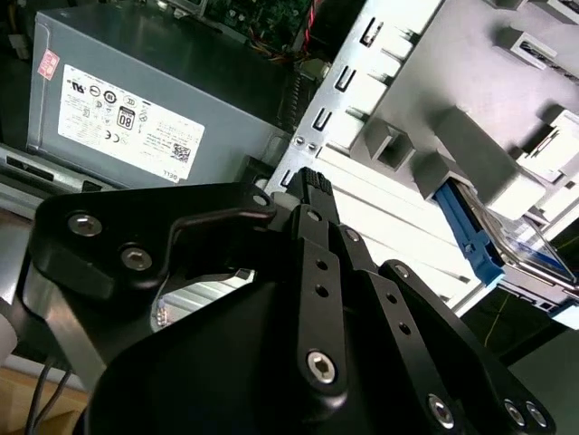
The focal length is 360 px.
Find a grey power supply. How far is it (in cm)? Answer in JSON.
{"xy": [136, 101], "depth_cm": 19.3}
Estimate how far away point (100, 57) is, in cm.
18.1
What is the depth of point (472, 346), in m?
0.094
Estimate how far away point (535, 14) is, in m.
0.284
